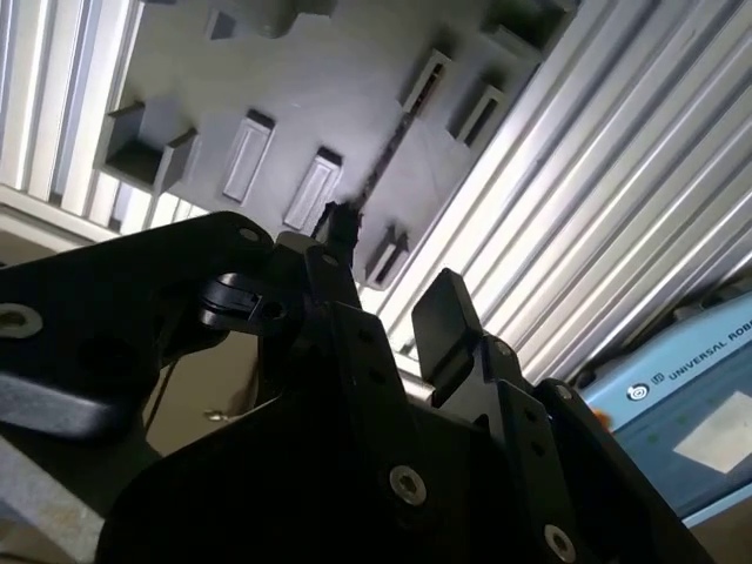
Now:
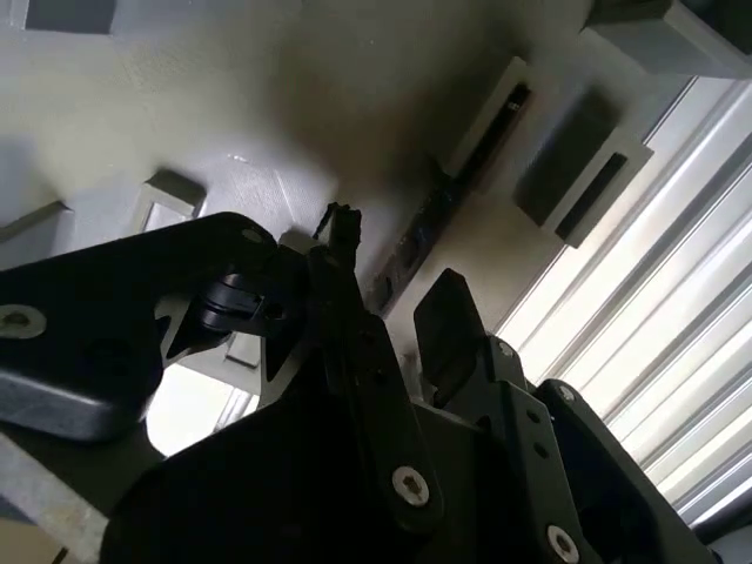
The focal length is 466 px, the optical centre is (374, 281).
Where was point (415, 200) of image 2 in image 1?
[390, 128]
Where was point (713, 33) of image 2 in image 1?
[520, 40]
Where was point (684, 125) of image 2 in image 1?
[542, 86]
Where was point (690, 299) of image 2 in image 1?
[560, 194]
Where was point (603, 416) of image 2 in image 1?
[514, 276]
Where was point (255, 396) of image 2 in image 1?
hidden
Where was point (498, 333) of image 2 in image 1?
[444, 215]
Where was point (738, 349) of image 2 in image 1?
[595, 230]
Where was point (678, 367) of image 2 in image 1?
[558, 241]
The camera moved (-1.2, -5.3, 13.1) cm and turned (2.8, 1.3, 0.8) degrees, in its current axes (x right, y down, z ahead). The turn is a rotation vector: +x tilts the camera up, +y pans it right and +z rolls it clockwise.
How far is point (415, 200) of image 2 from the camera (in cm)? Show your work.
Match in image 1: (390, 128)
Lens distortion: small
Without the rotation = (390, 128) rotated by (-2.8, -1.3, -0.8) degrees = (377, 153)
Shift in y = 153 - 200 = -47 px
Pixels from centre = 153 - 281 = -128 px
Depth = (focal length * move down - pixels from centre * move ahead) / shift = (466 * (-5.3) - (-128) * 13.1) / (-47) = (-2469.8 - (-1676.8)) / (-47) = -793 / (-47) = 16.9 cm
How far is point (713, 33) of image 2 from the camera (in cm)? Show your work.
Match in image 1: (520, 40)
Lens distortion: small
Without the rotation = (520, 40) rotated by (-2.8, -1.3, -0.8) degrees = (502, 68)
Shift in x = 502 - 713 = -211 px
Pixels from centre = 502 - 374 = 128 px
Depth = (focal length * move right - pixels from centre * move ahead) / shift = (466 * (-1.2) - 128 * 13.1) / (-211) = (-559.2 - 1676.8) / (-211) = -2236 / (-211) = 10.6 cm
